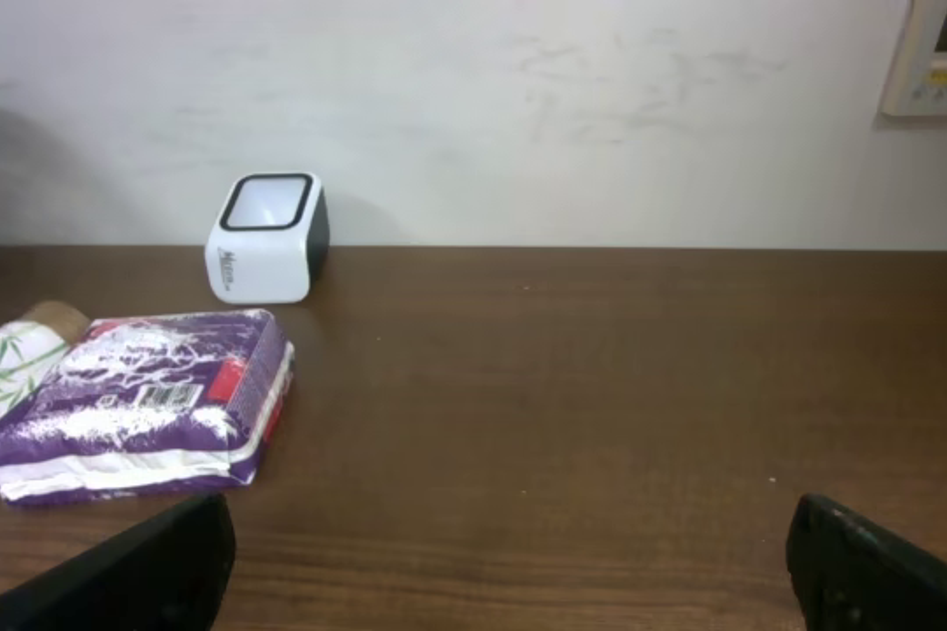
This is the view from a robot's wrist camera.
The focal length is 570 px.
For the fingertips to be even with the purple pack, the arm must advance 0.177 m.
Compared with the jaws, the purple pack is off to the left.
